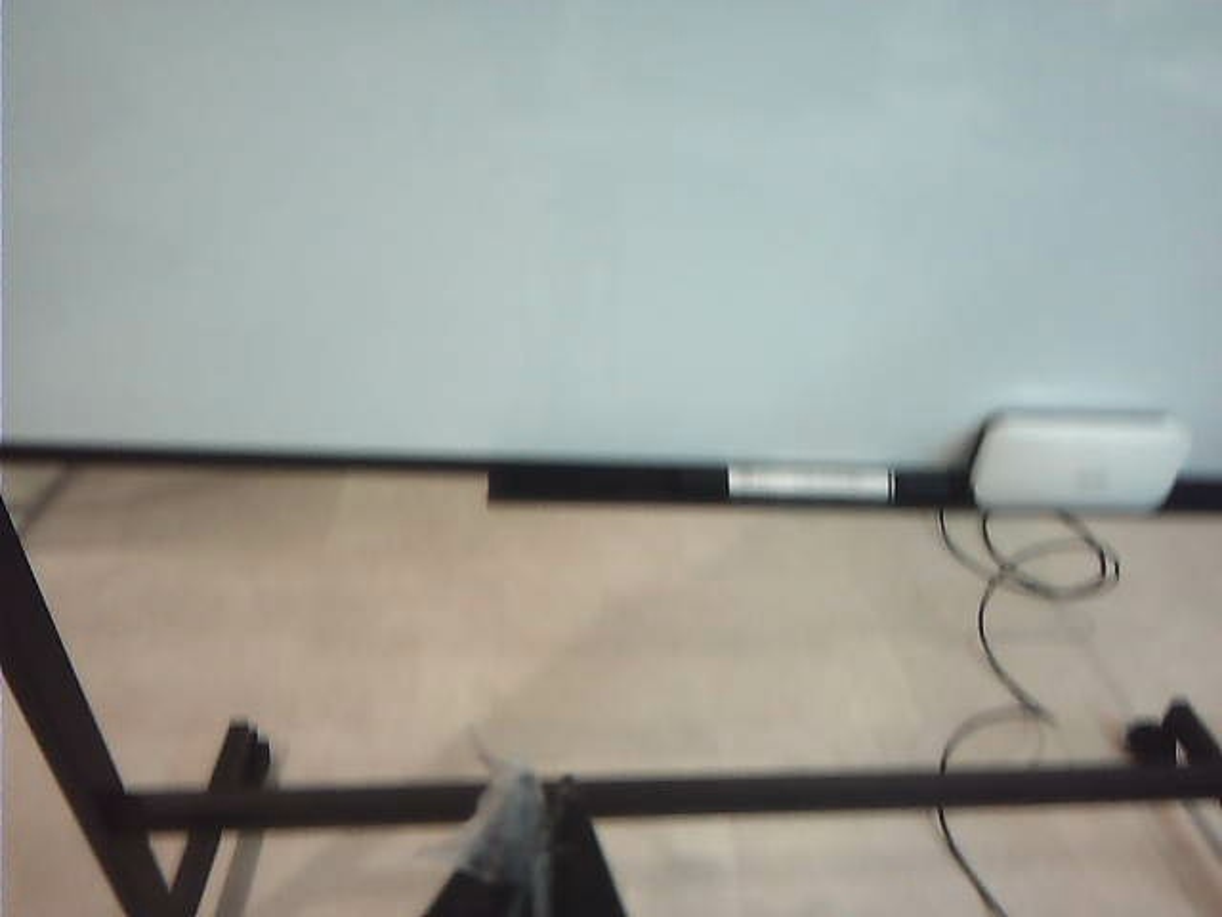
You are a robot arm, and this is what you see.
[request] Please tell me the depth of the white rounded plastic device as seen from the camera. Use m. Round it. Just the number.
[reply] 0.53
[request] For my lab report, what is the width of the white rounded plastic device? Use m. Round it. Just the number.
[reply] 0.06
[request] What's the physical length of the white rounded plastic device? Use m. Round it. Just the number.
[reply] 0.13
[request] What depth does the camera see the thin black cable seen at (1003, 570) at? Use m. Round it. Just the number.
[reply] 1.55
